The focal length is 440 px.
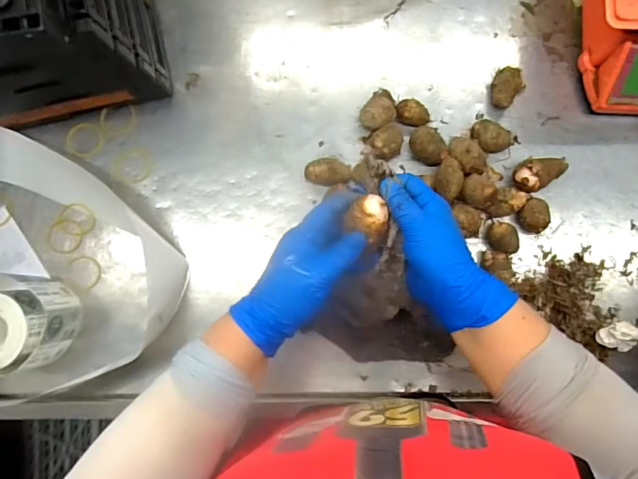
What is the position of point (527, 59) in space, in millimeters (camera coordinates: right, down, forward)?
(277, -238, 547)

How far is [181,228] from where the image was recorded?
1.888 feet

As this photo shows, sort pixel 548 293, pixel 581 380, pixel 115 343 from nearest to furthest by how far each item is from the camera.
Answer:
pixel 581 380
pixel 548 293
pixel 115 343

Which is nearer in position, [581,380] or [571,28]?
[581,380]

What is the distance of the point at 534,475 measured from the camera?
21.8 centimetres

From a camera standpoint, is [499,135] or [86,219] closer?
[499,135]

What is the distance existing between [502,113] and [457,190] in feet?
0.48

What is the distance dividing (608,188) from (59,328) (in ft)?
2.23

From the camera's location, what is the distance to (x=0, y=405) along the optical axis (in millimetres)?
549

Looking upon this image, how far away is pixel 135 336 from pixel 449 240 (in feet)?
1.31

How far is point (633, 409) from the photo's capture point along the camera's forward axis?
30.6 centimetres

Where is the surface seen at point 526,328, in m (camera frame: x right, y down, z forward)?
(0.168, 0.071, 0.336)

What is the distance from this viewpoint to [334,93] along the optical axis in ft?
1.88

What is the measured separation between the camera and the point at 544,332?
338mm

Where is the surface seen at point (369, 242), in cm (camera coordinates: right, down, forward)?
(4.5, 0.2, 37.5)

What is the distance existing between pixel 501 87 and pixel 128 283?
1.705 ft

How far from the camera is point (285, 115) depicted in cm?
57.3

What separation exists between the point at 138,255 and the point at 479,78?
48.7cm

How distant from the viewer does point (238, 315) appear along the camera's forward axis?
0.37m

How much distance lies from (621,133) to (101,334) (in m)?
0.70

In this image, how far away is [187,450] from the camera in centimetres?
33.9

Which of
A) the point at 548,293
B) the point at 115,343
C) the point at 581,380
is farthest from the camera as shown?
the point at 115,343
